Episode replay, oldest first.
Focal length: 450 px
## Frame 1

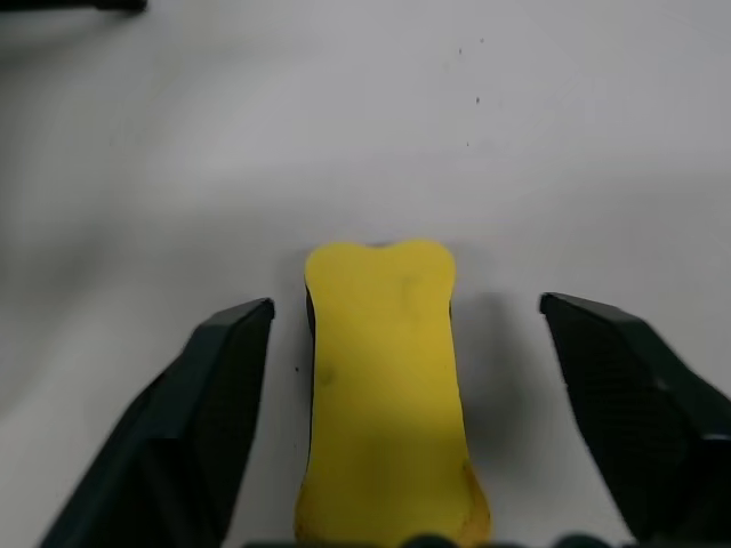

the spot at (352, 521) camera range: 8.4 cm
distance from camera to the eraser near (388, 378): 9.8 cm
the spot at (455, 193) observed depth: 14.1 cm
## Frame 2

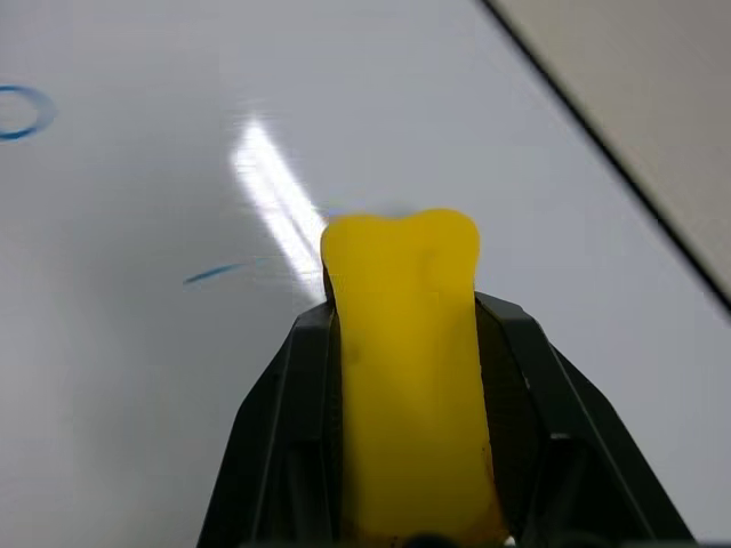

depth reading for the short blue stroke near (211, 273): 11.8 cm
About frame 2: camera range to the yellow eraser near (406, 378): 8.2 cm
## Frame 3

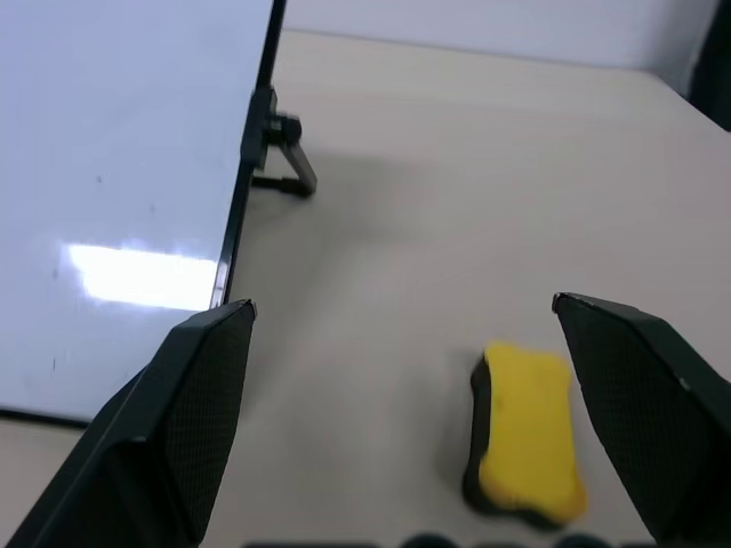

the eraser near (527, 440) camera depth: 17.1 cm
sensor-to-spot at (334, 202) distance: 29.5 cm
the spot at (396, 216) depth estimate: 29.3 cm
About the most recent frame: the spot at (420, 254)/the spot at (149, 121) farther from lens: the spot at (420, 254)
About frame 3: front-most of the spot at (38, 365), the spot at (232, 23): the spot at (38, 365)
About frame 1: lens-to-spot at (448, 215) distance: 13.7 cm
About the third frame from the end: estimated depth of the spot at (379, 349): 10.2 cm
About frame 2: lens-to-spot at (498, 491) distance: 7.3 cm
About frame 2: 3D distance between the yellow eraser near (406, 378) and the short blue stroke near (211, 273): 6.3 cm
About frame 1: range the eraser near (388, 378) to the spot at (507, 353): 3.5 cm
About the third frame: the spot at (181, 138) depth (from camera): 19.0 cm
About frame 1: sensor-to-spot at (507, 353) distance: 11.4 cm
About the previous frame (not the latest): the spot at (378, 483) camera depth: 7.4 cm
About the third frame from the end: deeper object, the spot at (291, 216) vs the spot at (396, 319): the spot at (291, 216)
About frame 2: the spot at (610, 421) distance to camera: 6.4 cm
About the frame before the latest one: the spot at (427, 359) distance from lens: 8.4 cm
